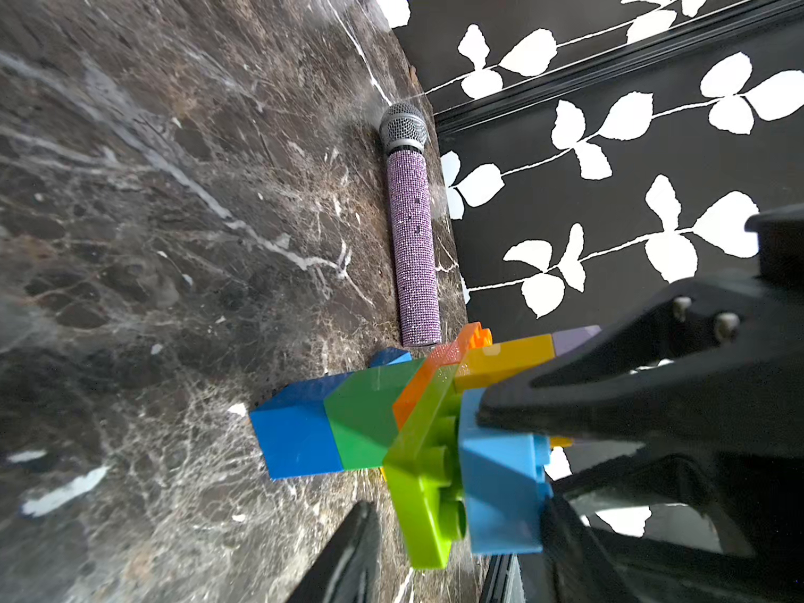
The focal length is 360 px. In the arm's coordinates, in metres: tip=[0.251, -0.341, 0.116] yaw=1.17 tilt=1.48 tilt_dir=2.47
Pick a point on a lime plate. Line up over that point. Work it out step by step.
Lime plate: at (424, 497)
Where the gripper would land: (454, 511)
Offset right in the image ≈ -0.009 m
Offset up in the image ≈ 0.001 m
Image right, in the arm's axes = (cos(yaw), sin(yaw)) = (cos(1.17), sin(1.17)) = (0.390, 0.921)
Image up, in the arm's axes = (-sin(yaw), cos(yaw)) = (-0.921, 0.390)
Move = offset right × image right + offset up × image up = -0.009 × (0.390, 0.921) + 0.001 × (-0.921, 0.390) = (-0.004, -0.008) m
New position = tip + move = (0.251, -0.341) + (-0.004, -0.008) = (0.247, -0.349) m
Distance to move = √((-0.004)² + (-0.008)²) = 0.009 m
Lined up already (within 0.02 m)? 0.009 < 0.02, so yes
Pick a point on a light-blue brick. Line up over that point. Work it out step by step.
Light-blue brick: at (501, 493)
Where the gripper would land: (454, 511)
Offset right in the image ≈ -0.003 m
Offset up in the image ≈ 0.001 m
Image right, in the arm's axes = (cos(yaw), sin(yaw)) = (cos(1.17), sin(1.17)) = (0.390, 0.921)
Image up, in the arm's axes = (-sin(yaw), cos(yaw)) = (-0.921, 0.390)
Move = offset right × image right + offset up × image up = -0.003 × (0.390, 0.921) + 0.001 × (-0.921, 0.390) = (-0.002, -0.002) m
New position = tip + move = (0.251, -0.341) + (-0.002, -0.002) = (0.249, -0.343) m
Distance to move = √((-0.002)² + (-0.002)²) = 0.003 m
Lined up already (within 0.02 m)? 0.003 < 0.02, so yes
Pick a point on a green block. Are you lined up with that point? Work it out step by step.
Green block: at (373, 426)
Where the gripper would land: (454, 511)
Offset right in the image ≈ 0.019 m, after correcting for the viewing angle (in raw pixels, the point is left of the landing spot)
Offset up in the image ≈ 0.042 m
Image right, in the arm's axes = (cos(yaw), sin(yaw)) = (cos(1.17), sin(1.17)) = (0.390, 0.921)
Image up, in the arm's axes = (-sin(yaw), cos(yaw)) = (-0.921, 0.390)
Move = offset right × image right + offset up × image up = 0.019 × (0.390, 0.921) + 0.042 × (-0.921, 0.390) = (-0.031, 0.034) m
New position = tip + move = (0.251, -0.341) + (-0.031, 0.034) = (0.220, -0.307) m
Distance to move = √((-0.031)² + 0.034²) = 0.046 m
Lined up (within 0.02 m)? 0.046 ≥ 0.02, so no
